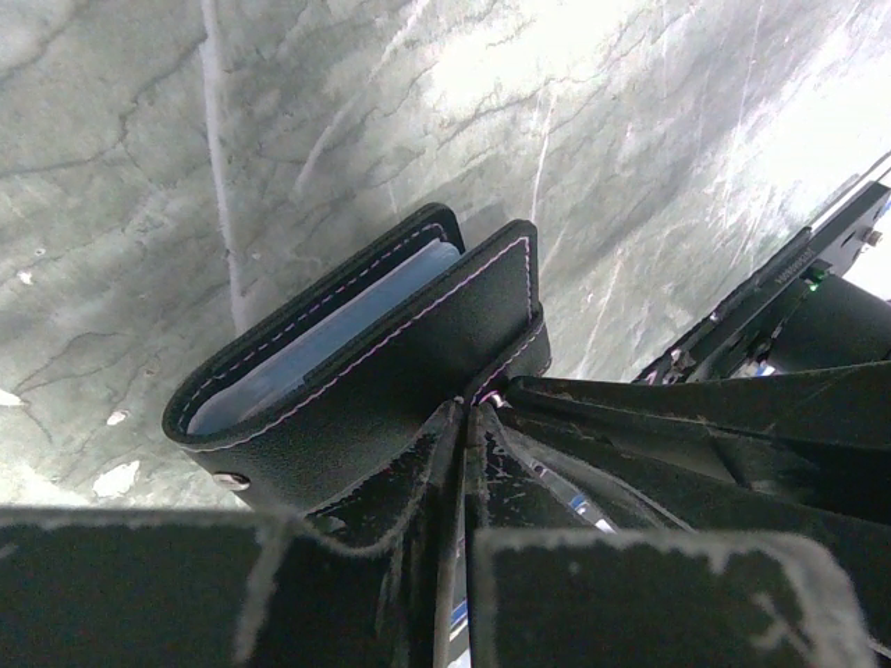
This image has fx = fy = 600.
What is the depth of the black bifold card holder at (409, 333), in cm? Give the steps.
Real size ≈ 7.9 cm
Edges: (216, 475), (534, 253)
Size in pixels = √((534 − 216)² + (475 − 253)²) = 388 px
Distance = focal length × real size ÷ size in pixels = 600 × 7.9 ÷ 388 = 12.2 cm
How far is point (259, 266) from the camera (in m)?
0.108
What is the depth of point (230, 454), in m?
0.105
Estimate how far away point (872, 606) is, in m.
0.088
